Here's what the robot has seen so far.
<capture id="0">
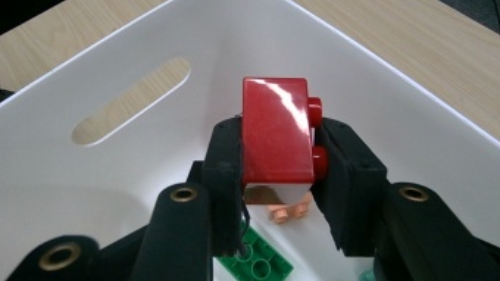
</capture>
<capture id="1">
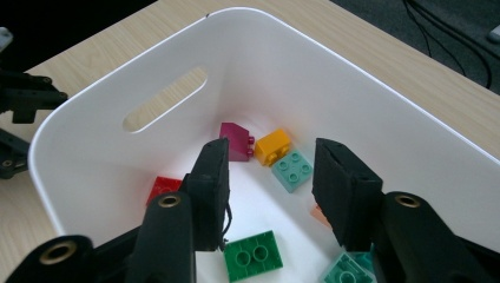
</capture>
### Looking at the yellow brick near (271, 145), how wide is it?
2.7cm

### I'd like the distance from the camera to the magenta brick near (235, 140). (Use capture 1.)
26.5cm

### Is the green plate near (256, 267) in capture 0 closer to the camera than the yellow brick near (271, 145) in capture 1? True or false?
True

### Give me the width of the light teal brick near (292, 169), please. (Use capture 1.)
3.8cm

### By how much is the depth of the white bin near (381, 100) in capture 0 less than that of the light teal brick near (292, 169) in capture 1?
11.2cm

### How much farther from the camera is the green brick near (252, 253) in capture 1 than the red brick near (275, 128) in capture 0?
13.1cm

